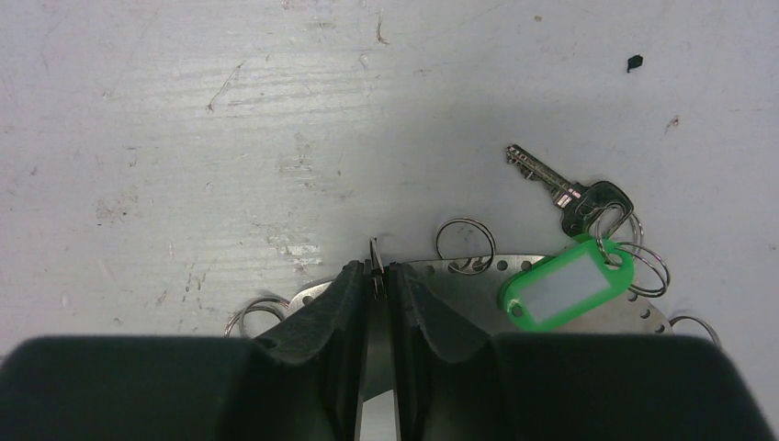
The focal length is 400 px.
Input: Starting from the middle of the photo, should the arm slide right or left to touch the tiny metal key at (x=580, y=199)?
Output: right
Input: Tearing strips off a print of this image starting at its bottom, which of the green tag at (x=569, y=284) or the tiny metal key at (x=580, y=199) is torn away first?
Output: the green tag
